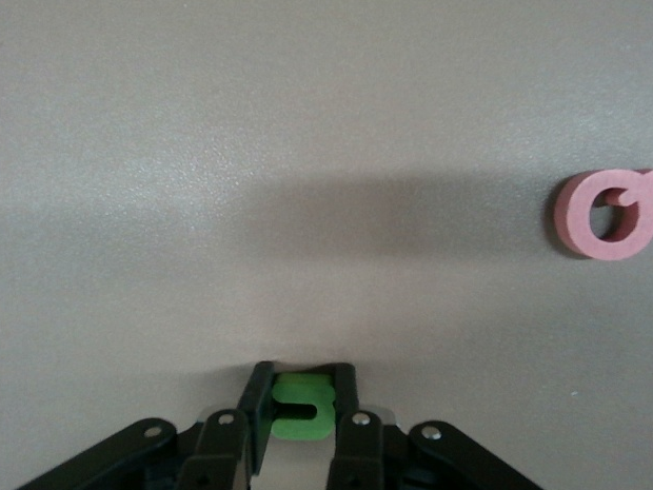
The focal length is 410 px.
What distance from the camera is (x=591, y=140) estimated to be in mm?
145

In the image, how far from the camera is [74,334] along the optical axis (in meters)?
0.157

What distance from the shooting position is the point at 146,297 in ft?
0.507

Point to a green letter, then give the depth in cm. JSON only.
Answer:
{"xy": [303, 405], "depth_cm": 15.8}

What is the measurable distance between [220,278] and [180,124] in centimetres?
5.8

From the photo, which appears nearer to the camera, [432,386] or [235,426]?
[235,426]

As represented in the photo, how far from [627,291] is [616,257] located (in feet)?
0.062

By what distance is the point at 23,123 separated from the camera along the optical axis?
14.8 centimetres

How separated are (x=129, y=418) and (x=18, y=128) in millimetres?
117

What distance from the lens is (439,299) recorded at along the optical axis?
0.153 meters

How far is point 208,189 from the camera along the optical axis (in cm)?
15.0

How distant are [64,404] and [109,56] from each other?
0.134m

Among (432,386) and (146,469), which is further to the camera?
(432,386)

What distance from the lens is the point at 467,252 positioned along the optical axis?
15.1cm

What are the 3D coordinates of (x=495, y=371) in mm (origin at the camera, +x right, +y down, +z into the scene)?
(65, 49, 156)

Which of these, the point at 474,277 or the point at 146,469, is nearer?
the point at 146,469

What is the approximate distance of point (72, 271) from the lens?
15.4cm

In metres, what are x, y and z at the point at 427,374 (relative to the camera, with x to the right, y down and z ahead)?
(0.039, 0.050, 0.156)
